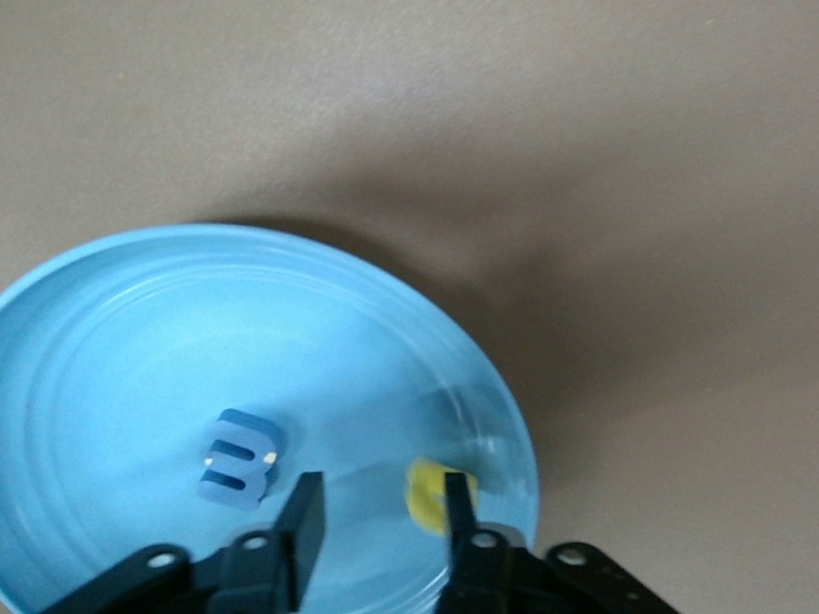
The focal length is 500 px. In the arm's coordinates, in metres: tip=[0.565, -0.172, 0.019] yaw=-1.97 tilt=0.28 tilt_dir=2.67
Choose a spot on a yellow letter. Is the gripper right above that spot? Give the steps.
Yellow letter: pixel (431, 498)
Going straight down, the gripper lands at: (386, 466)
Offset right in the image ≈ 0.017 m
Offset up in the image ≈ -0.011 m
Image right, in the arm's axes = (cos(yaw), sin(yaw)) = (cos(-1.97), sin(-1.97)) = (-0.389, -0.921)
Image up, in the arm's axes = (-sin(yaw), cos(yaw)) = (0.921, -0.389)
Move = offset right × image right + offset up × image up = 0.017 × (-0.389, -0.921) + (-0.011) × (0.921, -0.389) = (-0.017, -0.011) m
New position = tip + move = (0.565, -0.172) + (-0.017, -0.011) = (0.548, -0.183) m
Length of the move = √((-0.017)² + (-0.011)²) = 0.02025 m
Lined up (within 0.02 m)? 0.02025 ≥ 0.02, so no
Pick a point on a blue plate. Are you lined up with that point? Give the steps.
Blue plate: pixel (115, 333)
Going straight down, the gripper lands at: (386, 466)
Offset right in the image ≈ -0.088 m
Offset up in the image ≈ 0.053 m
Image right, in the arm's axes = (cos(yaw), sin(yaw)) = (cos(-1.97), sin(-1.97)) = (-0.389, -0.921)
Image up, in the arm's axes = (-sin(yaw), cos(yaw)) = (0.921, -0.389)
Move = offset right × image right + offset up × image up = -0.088 × (-0.389, -0.921) + 0.053 × (0.921, -0.389) = (0.083, 0.060) m
New position = tip + move = (0.565, -0.172) + (0.083, 0.060) = (0.648, -0.112) m
Length of the move = √(0.083² + 0.060²) = 0.102 m
Lined up (within 0.02 m)? 0.102 ≥ 0.02, so no
